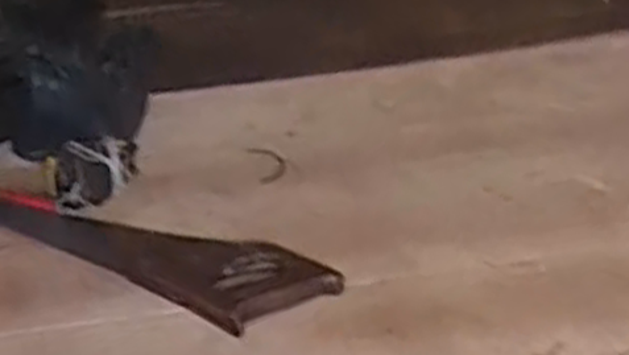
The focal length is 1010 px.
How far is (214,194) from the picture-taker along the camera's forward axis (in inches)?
42.06

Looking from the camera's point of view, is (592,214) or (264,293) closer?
(264,293)

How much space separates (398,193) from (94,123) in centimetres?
38.6

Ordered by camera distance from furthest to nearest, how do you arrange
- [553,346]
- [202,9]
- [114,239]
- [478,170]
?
[202,9] > [478,170] > [114,239] > [553,346]

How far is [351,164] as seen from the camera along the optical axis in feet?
3.71

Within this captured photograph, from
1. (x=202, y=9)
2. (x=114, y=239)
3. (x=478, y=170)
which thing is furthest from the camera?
(x=202, y=9)

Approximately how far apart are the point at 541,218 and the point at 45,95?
55.1 centimetres

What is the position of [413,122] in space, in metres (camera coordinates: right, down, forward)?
(0.113, -0.064, 1.182)

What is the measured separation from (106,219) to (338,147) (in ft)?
0.93

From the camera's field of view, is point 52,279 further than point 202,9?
No

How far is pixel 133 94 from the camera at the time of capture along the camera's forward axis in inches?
46.61

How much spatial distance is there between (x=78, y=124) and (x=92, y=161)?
15.7cm

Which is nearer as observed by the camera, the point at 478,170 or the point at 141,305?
the point at 141,305

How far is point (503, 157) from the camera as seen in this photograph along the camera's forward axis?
3.734 ft

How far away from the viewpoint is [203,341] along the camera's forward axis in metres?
0.89

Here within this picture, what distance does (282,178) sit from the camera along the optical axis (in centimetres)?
111.7

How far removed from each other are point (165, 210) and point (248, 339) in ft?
0.71

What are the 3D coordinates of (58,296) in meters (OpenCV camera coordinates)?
(-0.239, 0.111, 0.930)

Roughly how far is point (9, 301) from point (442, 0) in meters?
0.89

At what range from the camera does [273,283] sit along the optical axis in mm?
946

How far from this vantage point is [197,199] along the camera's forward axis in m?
1.06

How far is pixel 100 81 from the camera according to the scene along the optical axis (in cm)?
113.3

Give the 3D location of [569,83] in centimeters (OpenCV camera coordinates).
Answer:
(31.3, -11.6, 128.4)
